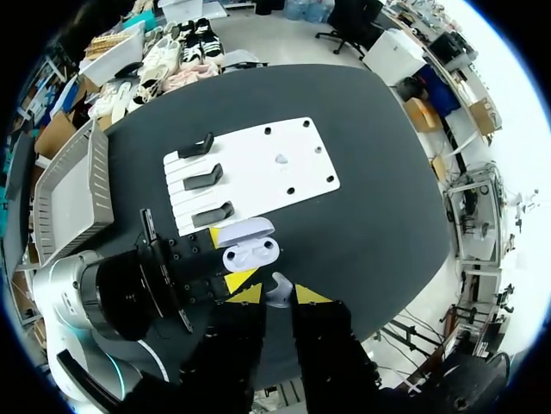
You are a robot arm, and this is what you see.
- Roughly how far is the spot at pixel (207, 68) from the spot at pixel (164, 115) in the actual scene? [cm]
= 40.3
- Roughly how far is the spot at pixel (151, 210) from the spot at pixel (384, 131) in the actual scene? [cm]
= 55.9
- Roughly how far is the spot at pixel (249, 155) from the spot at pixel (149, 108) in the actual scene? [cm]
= 28.3
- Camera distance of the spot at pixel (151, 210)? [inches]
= 10.6
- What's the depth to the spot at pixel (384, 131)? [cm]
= 37.9
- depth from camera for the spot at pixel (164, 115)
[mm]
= 286
